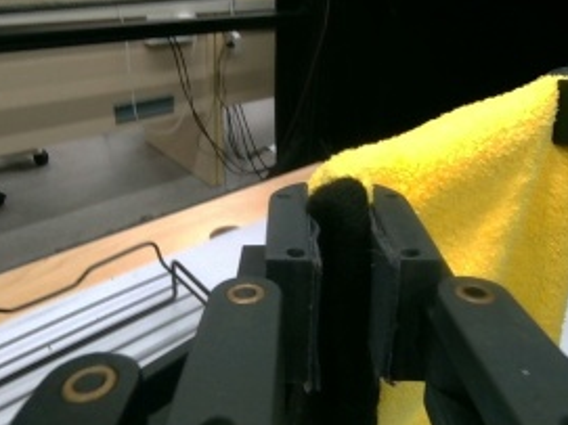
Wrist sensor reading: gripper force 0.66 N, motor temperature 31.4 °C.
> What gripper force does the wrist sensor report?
The reported gripper force is 0.66 N.
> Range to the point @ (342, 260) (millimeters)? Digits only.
89
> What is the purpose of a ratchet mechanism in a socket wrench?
It allows the handle to turn the fastener in one direction while swinging back freely in the other.
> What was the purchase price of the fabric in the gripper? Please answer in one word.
Unknown
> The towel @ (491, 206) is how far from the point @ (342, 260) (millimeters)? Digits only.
83
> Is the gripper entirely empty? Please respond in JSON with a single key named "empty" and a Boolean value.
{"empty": false}
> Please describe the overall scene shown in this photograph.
A dark gripper holds a piece of fabric that is yellow and black, above a work surface with a white, grooved area and a wooden edge. A bent black wire or cable lies to the left. In the background are a grey floor, hanging cables and pale furniture.
